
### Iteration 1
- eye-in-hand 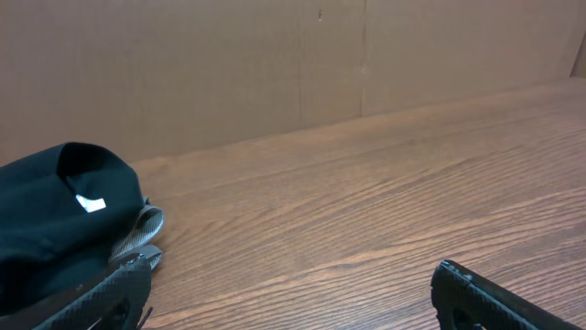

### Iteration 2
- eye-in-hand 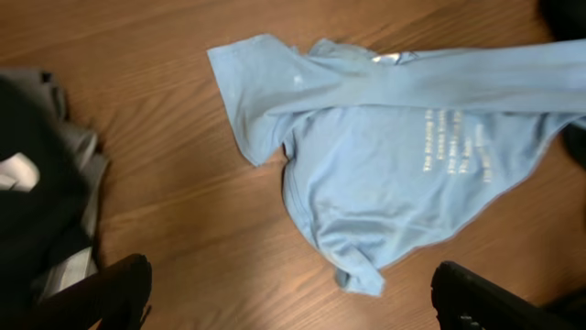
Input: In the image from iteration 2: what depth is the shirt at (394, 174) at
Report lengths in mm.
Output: 422 mm
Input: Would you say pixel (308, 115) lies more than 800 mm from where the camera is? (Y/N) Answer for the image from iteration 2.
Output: N
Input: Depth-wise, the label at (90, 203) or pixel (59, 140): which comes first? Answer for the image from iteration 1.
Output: the label at (90, 203)
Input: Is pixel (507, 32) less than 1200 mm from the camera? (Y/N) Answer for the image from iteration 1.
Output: Y
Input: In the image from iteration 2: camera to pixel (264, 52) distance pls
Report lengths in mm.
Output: 384 mm
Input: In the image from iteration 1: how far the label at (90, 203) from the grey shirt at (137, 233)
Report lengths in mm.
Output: 54 mm
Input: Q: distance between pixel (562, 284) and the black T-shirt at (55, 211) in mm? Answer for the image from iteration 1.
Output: 459 mm
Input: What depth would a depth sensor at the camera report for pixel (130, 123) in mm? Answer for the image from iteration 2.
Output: 361 mm
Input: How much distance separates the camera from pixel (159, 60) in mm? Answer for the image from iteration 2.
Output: 364 mm
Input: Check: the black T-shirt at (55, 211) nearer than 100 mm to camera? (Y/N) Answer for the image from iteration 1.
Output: N
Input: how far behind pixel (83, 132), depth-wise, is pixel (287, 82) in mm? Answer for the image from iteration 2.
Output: 91 mm
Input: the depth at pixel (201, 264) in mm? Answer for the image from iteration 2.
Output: 383 mm
